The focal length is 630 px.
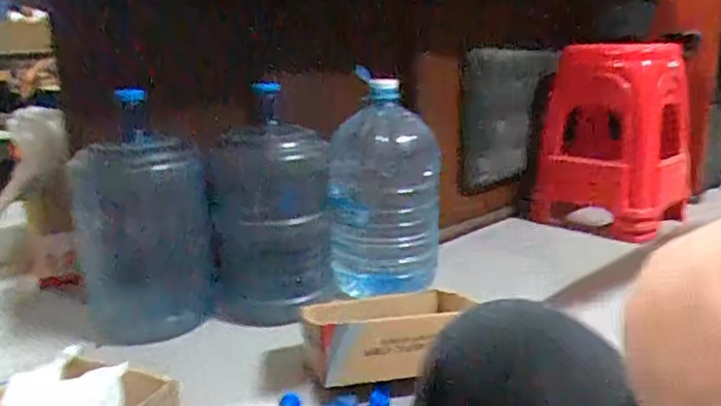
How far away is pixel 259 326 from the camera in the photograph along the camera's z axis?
4.338ft

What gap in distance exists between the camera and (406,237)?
54.62 inches

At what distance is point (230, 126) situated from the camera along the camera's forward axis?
1176 mm

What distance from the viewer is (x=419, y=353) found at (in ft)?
3.31

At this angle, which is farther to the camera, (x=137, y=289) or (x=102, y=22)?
(x=137, y=289)

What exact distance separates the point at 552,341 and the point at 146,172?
98.8 centimetres

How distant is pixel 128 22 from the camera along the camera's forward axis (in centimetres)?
99.7

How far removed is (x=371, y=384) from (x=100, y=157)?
63.6 cm

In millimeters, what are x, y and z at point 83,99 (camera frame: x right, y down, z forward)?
(-486, -182, 1103)

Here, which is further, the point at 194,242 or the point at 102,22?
the point at 194,242

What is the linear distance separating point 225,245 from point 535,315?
98.9 centimetres

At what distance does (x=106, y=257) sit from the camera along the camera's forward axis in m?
1.24

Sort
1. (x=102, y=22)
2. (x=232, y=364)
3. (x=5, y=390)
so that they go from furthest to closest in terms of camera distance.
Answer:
(x=232, y=364), (x=102, y=22), (x=5, y=390)

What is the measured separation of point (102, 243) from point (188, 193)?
20.7 cm

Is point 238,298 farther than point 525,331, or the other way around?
point 238,298

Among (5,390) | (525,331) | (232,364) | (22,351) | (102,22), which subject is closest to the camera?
(525,331)

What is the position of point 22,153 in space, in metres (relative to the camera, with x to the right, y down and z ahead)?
(-0.763, -0.111, 1.419)

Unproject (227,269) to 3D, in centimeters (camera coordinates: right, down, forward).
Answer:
(-27.2, 13.7, 128.4)

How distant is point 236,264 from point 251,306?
0.313 ft

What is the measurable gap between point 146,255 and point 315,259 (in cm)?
34.6

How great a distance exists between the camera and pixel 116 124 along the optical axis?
1120 millimetres

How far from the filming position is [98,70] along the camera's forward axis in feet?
3.46

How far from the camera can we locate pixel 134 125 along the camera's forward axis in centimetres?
111.8
